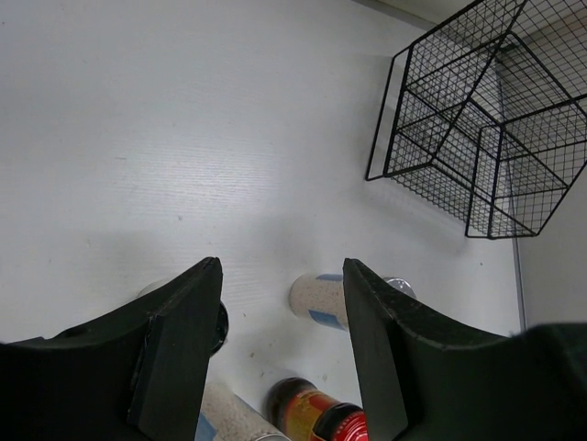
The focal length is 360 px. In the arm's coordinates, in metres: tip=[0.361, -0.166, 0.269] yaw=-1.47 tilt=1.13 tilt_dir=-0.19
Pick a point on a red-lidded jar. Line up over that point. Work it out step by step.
Red-lidded jar: at (306, 413)
Where the gripper would land: (162, 275)
Offset right in the image: about 0.128 m
Offset up in the image: about -0.135 m
Image right, in the arm's axes = (cos(yaw), sin(yaw)) = (cos(-1.47), sin(-1.47)) = (0.101, -0.995)
Image up, in the arm's axes = (-sin(yaw), cos(yaw)) = (0.995, 0.101)
Move = offset right * image right + offset up * image up = 0.128 * (0.101, -0.995) + (-0.135) * (0.995, 0.101) = (-0.121, -0.141) m
Goal = tip + move = (0.361, -0.166) + (-0.121, -0.141) = (0.240, -0.307) m
Length of the move = sqrt((-0.121)^2 + (-0.141)^2) = 0.186 m
Lined up to begin with (within 0.02 m)? 0.186 >= 0.02, so no
